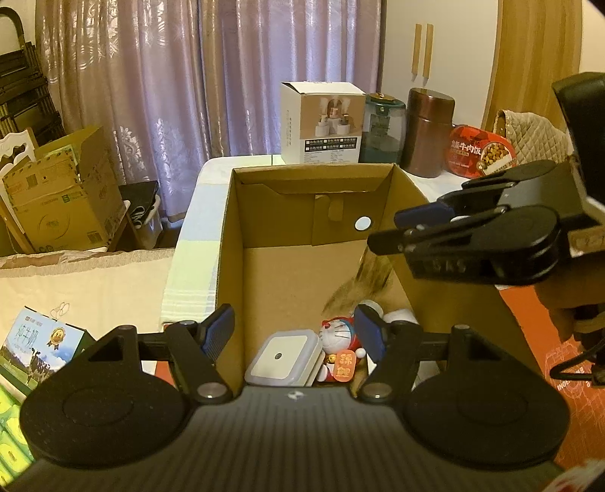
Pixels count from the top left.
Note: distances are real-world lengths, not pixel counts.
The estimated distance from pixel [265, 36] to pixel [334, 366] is 1397 mm.
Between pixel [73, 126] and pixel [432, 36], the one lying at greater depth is pixel [73, 126].
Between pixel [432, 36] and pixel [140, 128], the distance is 1442 mm.
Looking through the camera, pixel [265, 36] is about 1093 mm away.
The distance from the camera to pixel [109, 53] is 951 mm.
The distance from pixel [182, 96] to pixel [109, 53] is 496 mm.
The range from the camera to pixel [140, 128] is 1275 mm.
